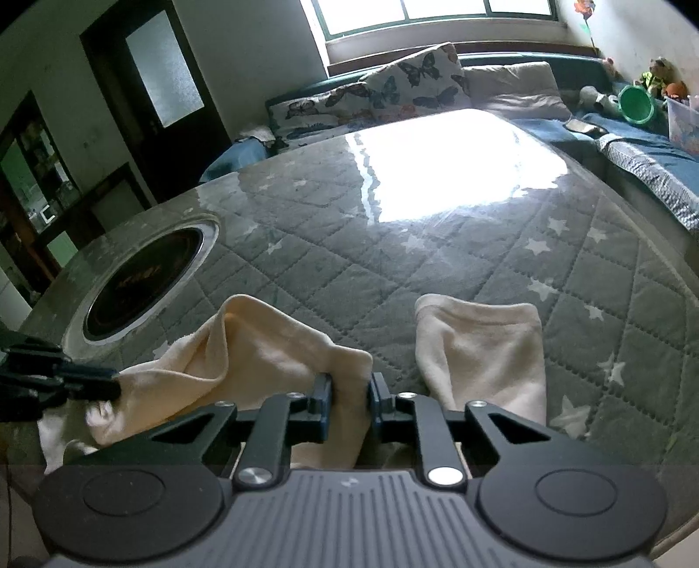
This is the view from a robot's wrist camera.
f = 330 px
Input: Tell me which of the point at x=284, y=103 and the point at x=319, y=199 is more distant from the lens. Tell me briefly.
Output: Farther: the point at x=284, y=103
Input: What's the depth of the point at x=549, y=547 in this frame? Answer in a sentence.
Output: It's about 32 mm away.
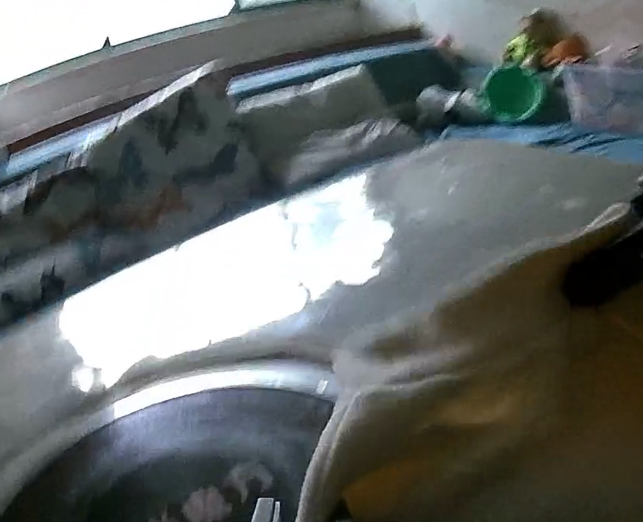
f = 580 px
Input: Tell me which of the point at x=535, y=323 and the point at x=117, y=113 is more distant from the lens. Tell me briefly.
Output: Farther: the point at x=117, y=113
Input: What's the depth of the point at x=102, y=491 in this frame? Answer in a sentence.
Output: It's about 267 mm away.
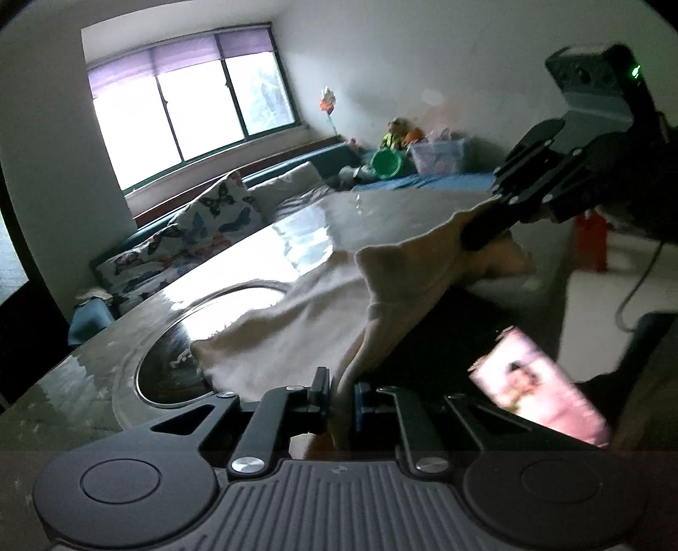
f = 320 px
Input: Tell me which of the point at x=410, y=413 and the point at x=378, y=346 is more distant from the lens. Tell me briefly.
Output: Farther: the point at x=378, y=346
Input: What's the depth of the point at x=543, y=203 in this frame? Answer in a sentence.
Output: It's about 161 mm away.
